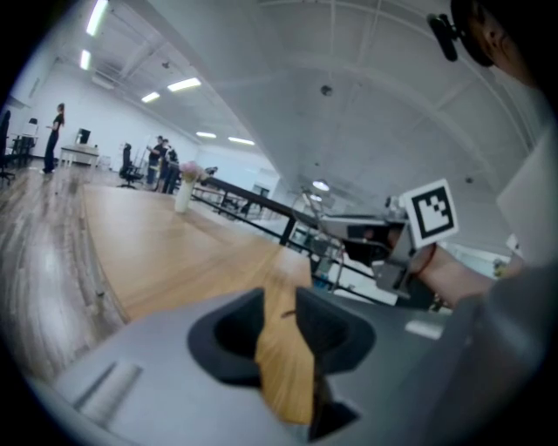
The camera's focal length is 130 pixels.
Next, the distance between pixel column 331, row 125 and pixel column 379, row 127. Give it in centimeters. 117.7 centimeters
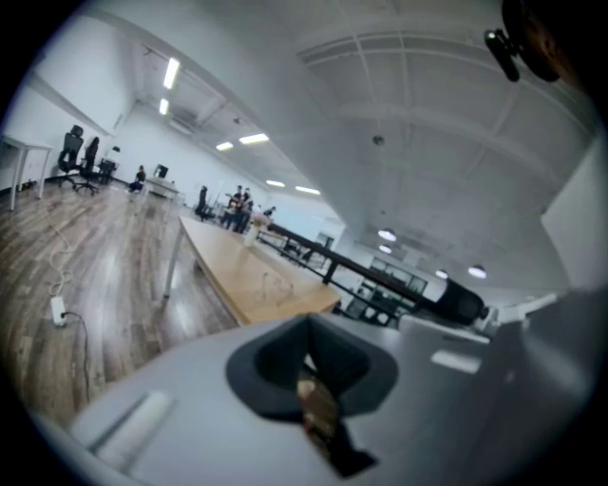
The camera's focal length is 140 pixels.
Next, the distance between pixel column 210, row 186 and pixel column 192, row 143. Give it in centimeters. 178.5 centimeters
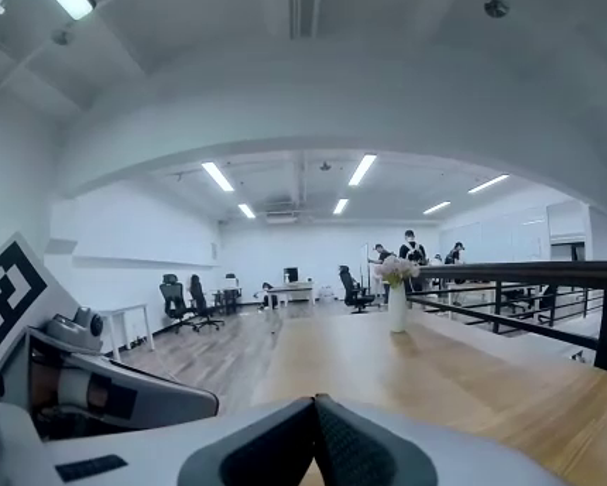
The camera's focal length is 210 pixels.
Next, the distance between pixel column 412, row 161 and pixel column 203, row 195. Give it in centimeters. 473.4 centimeters
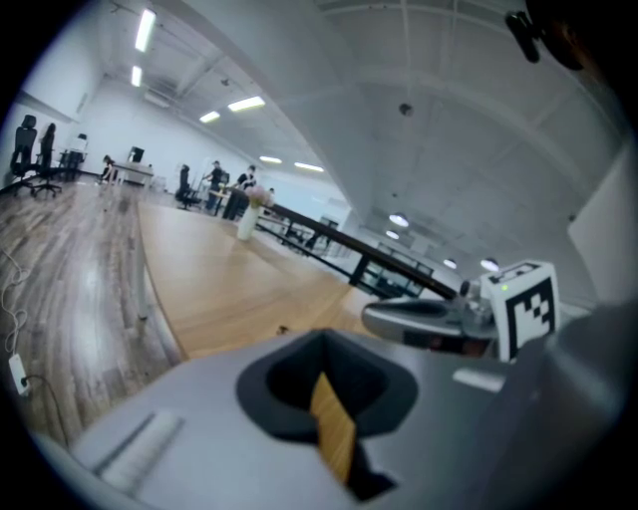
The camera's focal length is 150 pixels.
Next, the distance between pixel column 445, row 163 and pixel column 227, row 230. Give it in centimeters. 406.9 centimeters
